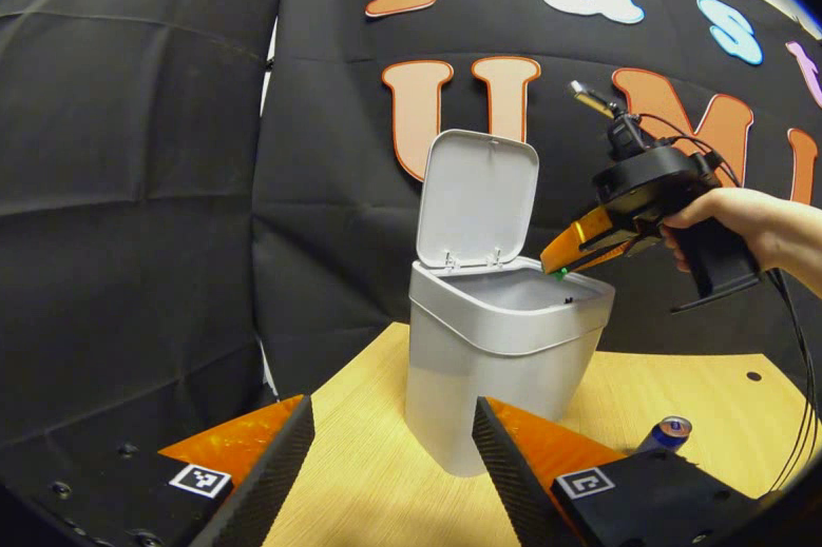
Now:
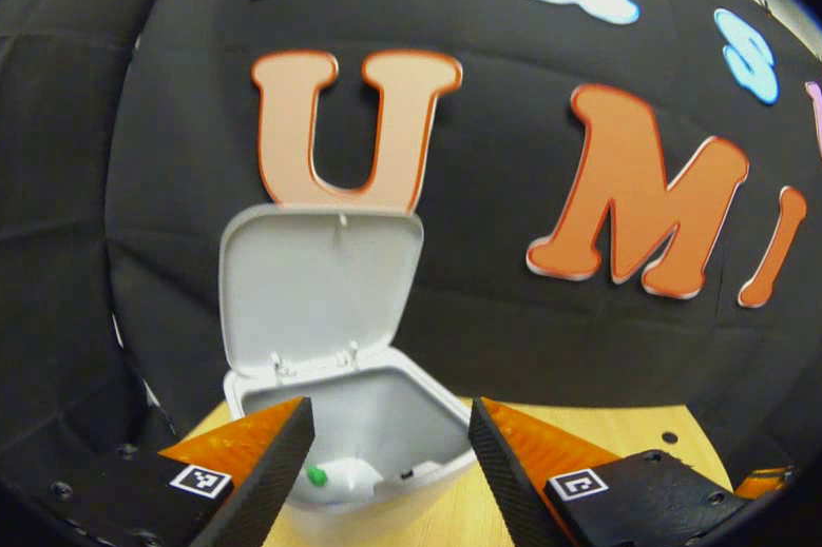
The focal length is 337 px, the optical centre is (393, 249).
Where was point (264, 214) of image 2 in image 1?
[457, 139]
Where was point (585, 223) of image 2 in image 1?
hidden
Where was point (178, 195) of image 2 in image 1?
[327, 171]
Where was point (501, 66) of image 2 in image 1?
[560, 62]
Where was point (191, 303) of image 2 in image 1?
[331, 265]
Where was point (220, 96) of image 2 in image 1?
[354, 95]
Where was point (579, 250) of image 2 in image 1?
hidden
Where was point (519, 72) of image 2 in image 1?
[573, 65]
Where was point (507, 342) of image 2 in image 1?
[600, 266]
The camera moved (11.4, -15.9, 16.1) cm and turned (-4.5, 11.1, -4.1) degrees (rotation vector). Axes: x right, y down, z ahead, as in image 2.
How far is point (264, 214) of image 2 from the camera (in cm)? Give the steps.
Match in image 1: (457, 139)
Lens distortion: too large to triangulate
Estimated depth ≈ 24.3 cm
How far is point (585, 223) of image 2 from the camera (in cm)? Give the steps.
Match in image 1: hidden, so can't triangulate
Estimated depth ≈ 41.1 cm
